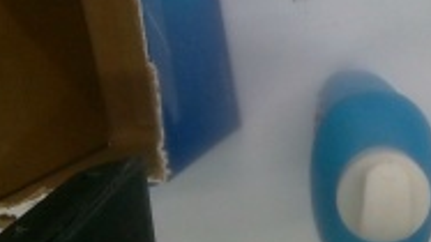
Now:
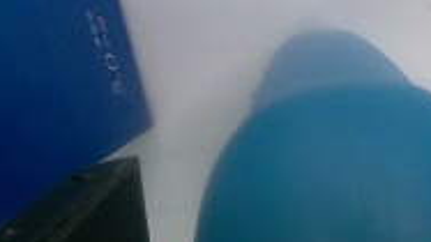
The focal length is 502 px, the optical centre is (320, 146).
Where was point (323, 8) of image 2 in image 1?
[354, 55]
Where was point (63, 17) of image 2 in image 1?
[212, 56]
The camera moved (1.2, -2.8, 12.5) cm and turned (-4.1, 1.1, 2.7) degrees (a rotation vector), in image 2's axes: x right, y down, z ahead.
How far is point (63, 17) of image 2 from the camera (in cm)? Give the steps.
In image 1: (212, 56)
Lens distortion: small
With the camera's turn undone = (212, 56) rotated by (4.1, -1.1, -2.7) degrees = (195, 23)
Parallax in x = 195 − 63 = 132 px
Pixels from centre = 195 − 320 = -125 px
Depth = (focal length × move right − pixels from centre × move ahead) ÷ parallax = (502 × 1.2 − (-125) × 12.5) ÷ 132 = (602.4 − (-1562.5)) ÷ 132 = 2164.9 ÷ 132 = 16.4 cm
